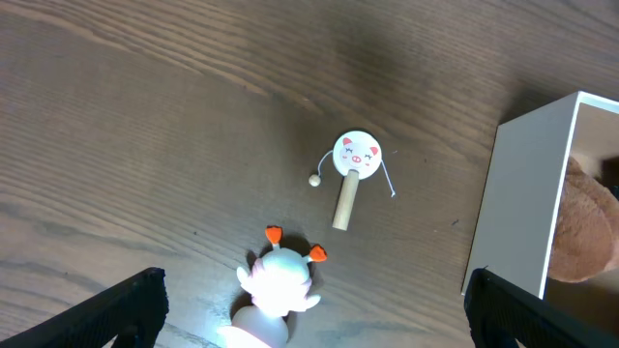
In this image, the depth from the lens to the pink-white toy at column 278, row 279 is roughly 269 millimeters.
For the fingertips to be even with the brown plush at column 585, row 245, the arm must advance 134 millimeters.
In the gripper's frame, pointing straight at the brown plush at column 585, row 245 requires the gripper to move down.
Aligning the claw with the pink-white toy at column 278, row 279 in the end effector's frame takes 29 millimeters to the left and 127 millimeters down.
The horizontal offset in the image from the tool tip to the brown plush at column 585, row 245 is 225 millimeters to the right.
